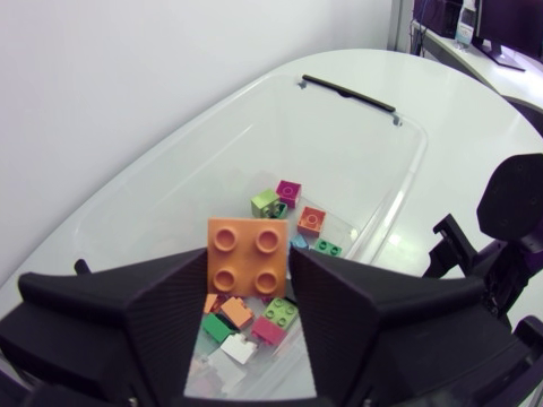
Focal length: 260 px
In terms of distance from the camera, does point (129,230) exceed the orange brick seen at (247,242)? yes
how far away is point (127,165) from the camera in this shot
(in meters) 0.464 meters
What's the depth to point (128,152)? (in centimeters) 45.1 centimeters
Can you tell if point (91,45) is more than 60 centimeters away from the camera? no
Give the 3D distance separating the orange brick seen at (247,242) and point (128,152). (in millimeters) 465 millimeters
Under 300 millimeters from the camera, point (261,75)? no
